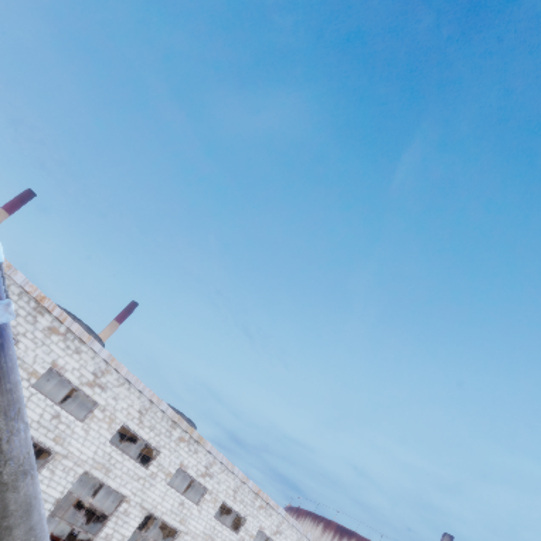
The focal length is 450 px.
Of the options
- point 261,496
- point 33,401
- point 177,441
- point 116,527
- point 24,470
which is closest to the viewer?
point 24,470

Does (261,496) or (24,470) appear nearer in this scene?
(24,470)

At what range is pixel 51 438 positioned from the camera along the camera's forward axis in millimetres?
20337

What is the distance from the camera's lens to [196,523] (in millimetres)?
25592

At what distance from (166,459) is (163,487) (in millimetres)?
1523

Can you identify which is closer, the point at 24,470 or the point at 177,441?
the point at 24,470

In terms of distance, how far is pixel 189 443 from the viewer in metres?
25.2

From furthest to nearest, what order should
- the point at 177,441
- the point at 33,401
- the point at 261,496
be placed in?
1. the point at 261,496
2. the point at 177,441
3. the point at 33,401

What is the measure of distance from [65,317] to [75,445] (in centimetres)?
576

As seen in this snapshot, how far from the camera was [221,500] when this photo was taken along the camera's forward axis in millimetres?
26892

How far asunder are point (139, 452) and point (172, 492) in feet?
63.1

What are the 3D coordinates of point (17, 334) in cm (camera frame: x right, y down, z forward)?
(-972, 277, 1955)

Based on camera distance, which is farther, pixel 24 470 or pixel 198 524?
pixel 198 524

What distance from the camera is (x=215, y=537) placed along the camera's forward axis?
26.6 meters

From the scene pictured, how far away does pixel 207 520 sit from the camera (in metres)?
26.2

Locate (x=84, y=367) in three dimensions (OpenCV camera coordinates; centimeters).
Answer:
(-803, 452, 2132)

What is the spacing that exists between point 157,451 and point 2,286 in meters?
24.0

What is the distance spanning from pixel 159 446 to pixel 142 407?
2.52 m

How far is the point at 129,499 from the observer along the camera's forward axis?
22.8m

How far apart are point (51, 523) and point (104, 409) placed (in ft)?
77.0

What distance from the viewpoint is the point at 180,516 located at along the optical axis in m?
24.8

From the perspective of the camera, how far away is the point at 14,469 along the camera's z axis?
2.37m
